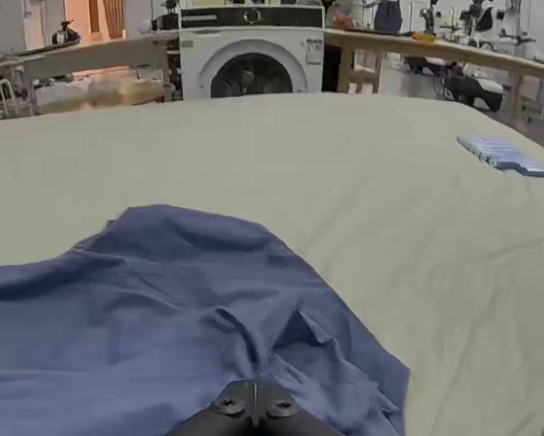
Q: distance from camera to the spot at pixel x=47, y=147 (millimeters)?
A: 622 mm
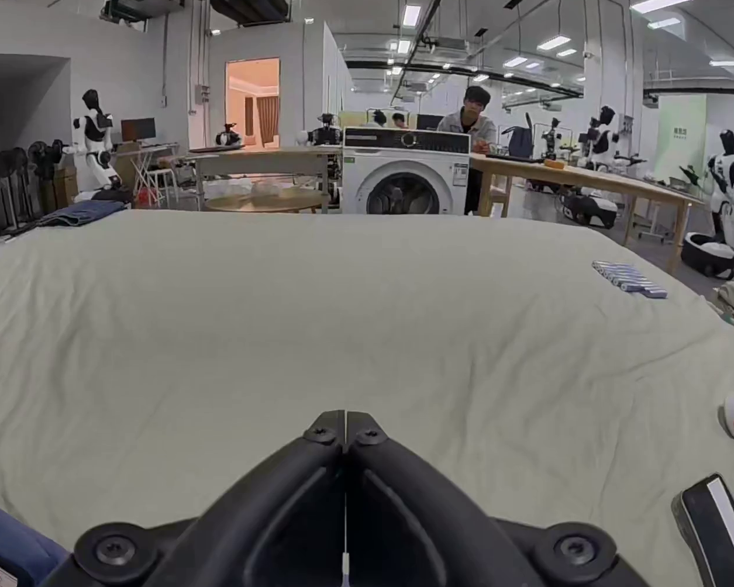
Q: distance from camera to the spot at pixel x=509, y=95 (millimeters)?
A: 6637 mm
